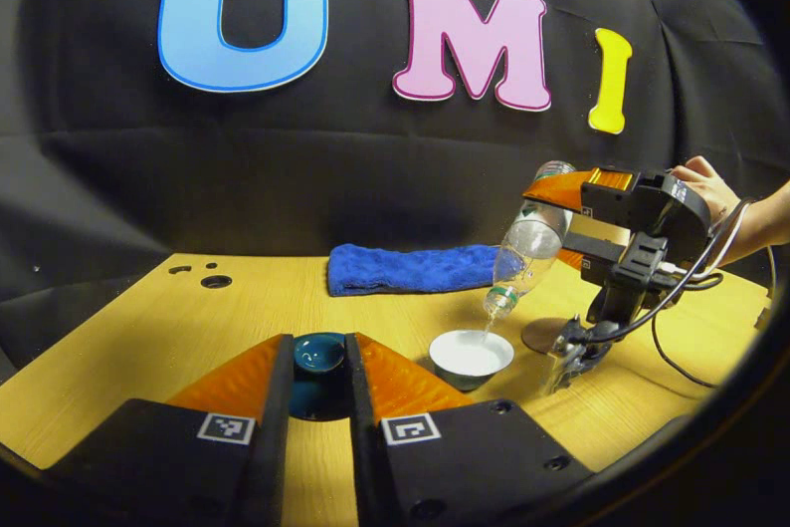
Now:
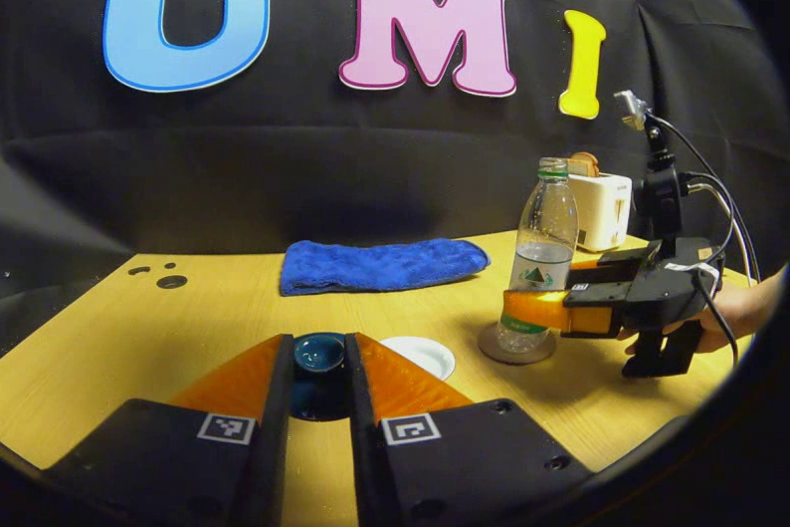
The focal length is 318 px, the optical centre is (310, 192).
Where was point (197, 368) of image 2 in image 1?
hidden
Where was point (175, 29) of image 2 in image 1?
[234, 30]
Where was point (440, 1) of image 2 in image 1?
[485, 17]
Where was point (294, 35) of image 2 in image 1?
[348, 43]
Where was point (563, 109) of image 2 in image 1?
[592, 123]
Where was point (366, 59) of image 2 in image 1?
[418, 70]
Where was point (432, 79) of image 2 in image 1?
[476, 92]
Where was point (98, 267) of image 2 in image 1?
[136, 265]
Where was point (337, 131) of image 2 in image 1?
[388, 139]
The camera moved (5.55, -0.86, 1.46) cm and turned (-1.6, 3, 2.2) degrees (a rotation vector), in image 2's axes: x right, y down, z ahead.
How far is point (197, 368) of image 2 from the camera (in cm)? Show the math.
In image 1: hidden, so can't triangulate
Estimated depth: about 27.0 cm
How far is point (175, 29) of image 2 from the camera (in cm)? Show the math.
In image 1: (234, 30)
Lens distortion: too large to triangulate
Estimated depth: about 40.9 cm
